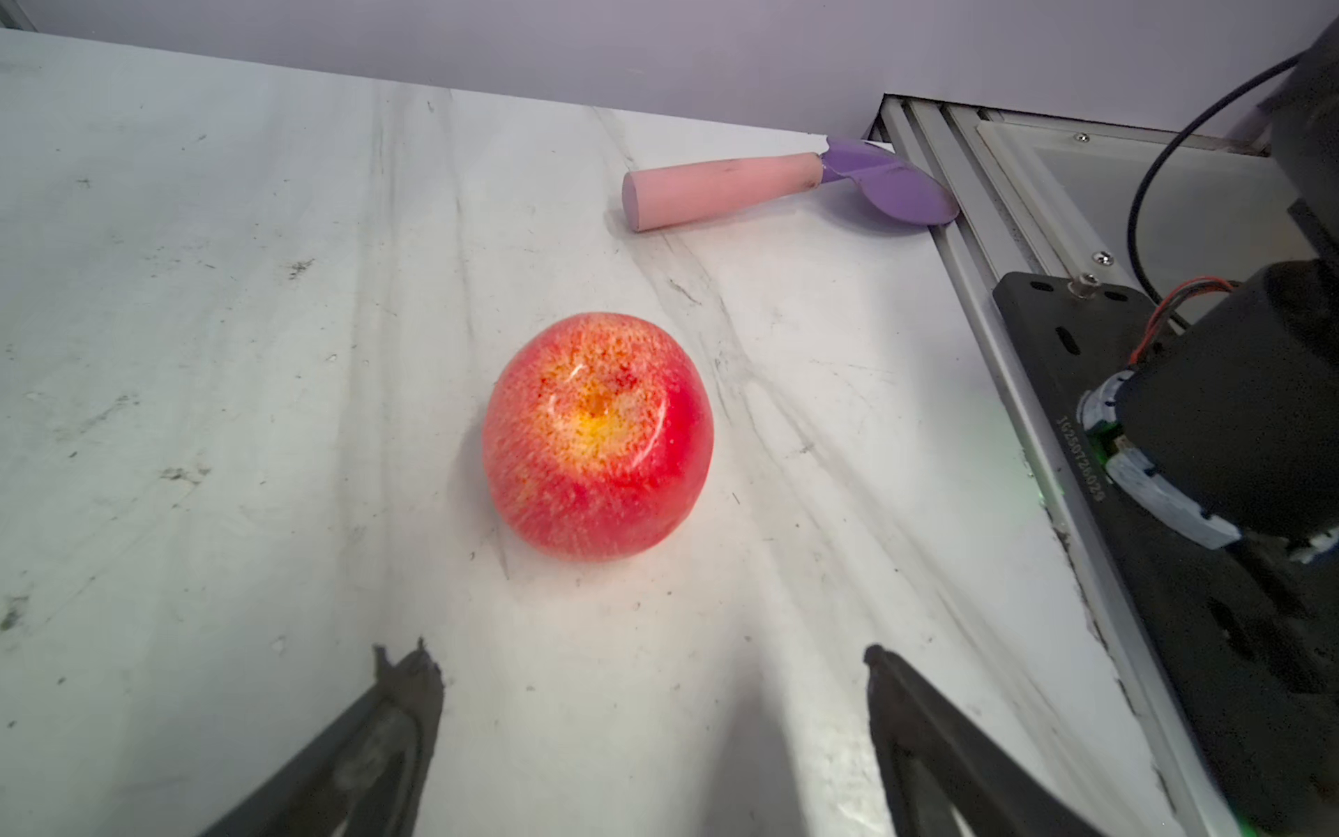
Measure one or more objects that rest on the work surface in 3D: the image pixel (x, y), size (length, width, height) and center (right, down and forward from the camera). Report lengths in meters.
- red apple: [598, 434], [0.052, 0.042, 0.059], [-0.018, 0.013, 0.123] m

